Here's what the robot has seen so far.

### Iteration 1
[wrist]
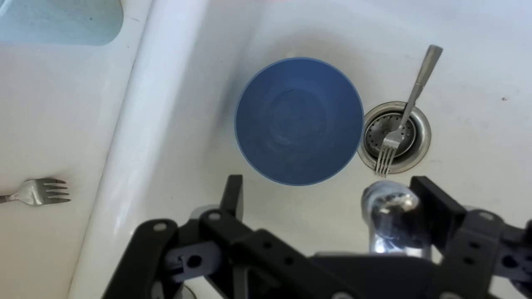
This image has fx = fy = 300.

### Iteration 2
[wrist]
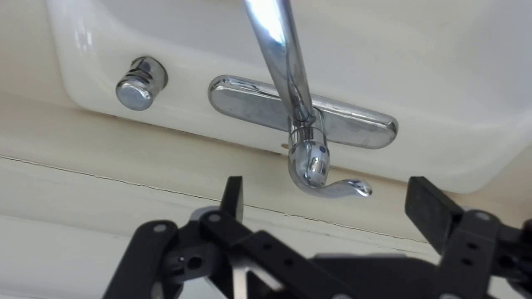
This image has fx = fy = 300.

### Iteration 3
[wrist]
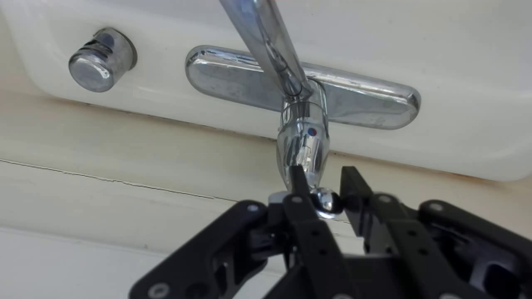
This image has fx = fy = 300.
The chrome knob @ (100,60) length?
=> 6.8 cm.
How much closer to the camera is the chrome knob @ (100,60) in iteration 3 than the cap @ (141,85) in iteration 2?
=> 5.7 cm.
